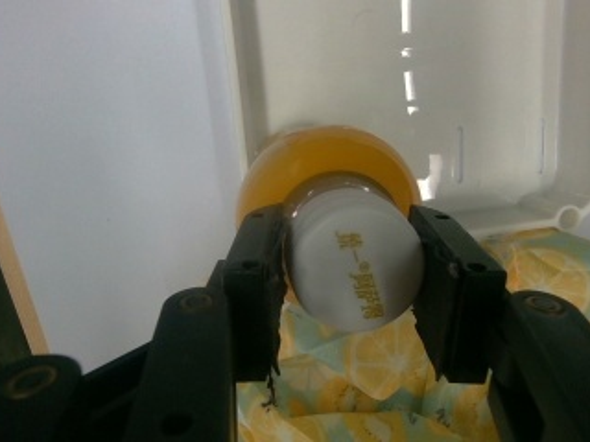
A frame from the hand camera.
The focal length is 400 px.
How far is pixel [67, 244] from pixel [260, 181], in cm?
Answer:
17.3 cm.
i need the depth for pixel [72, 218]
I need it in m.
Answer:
0.244 m.
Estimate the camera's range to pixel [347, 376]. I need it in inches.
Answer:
7.2 in.
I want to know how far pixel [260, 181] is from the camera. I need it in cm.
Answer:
13.4 cm.
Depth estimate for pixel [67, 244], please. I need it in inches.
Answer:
9.7 in.
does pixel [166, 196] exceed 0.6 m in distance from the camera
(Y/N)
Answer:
N.
